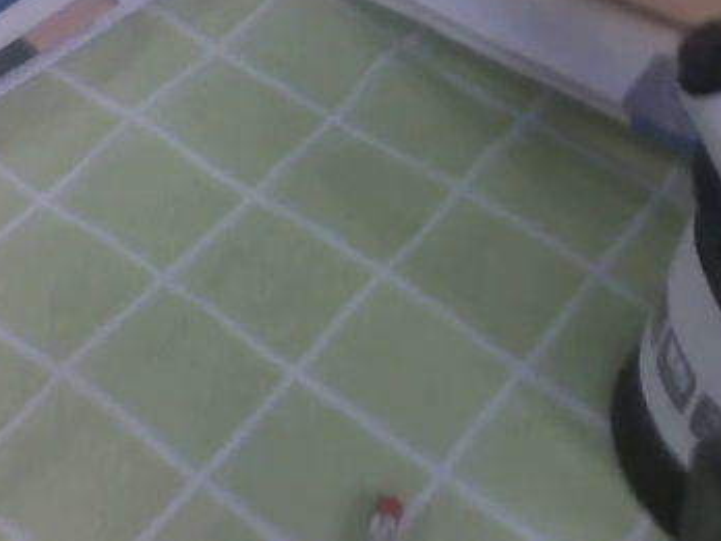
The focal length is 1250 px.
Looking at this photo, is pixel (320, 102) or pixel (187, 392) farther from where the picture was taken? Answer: pixel (320, 102)
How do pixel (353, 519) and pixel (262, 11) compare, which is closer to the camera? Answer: pixel (353, 519)
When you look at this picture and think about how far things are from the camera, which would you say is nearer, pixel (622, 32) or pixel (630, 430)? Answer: pixel (630, 430)
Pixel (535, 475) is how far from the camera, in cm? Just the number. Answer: 32.3
